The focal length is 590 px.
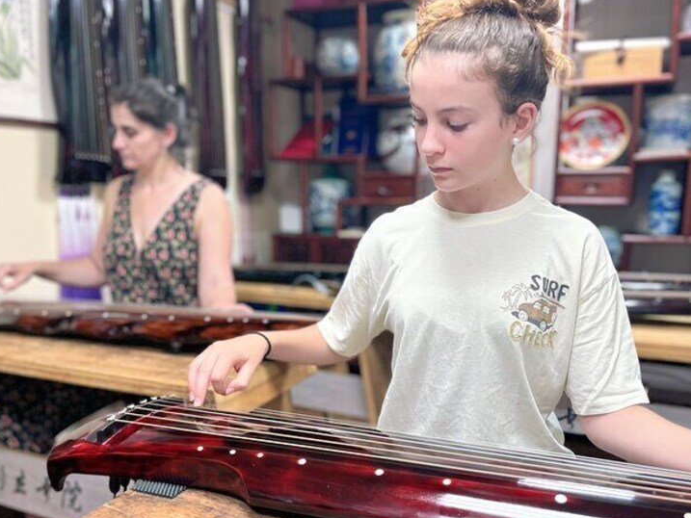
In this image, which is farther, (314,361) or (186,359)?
(186,359)

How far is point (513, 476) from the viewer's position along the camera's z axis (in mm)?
629

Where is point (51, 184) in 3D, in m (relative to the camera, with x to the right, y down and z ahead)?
(-1.03, -0.26, 2.10)

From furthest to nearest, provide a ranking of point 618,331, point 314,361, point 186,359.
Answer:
point 186,359 → point 314,361 → point 618,331

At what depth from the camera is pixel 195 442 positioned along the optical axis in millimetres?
743

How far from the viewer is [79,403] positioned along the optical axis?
1.63 meters

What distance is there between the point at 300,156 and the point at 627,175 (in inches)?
60.5

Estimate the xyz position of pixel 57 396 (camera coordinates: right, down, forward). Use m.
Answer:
(-0.79, 0.38, 1.64)

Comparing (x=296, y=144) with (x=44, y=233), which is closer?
(x=44, y=233)

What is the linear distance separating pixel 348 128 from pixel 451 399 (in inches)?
95.0

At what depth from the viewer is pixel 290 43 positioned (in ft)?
10.7

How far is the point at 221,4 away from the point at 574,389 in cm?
271

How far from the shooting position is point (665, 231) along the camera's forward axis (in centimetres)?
256

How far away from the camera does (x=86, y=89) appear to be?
2.05 metres

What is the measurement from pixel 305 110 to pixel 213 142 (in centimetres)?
85

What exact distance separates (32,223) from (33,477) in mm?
923

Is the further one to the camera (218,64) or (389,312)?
(218,64)

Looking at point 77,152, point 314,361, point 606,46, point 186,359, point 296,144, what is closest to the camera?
point 314,361

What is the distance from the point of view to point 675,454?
0.70 metres

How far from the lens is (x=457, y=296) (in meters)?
0.84

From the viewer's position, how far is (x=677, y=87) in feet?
8.92

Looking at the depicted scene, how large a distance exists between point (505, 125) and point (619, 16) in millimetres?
2475

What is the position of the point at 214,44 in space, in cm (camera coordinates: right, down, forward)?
(-60, -98, 273)
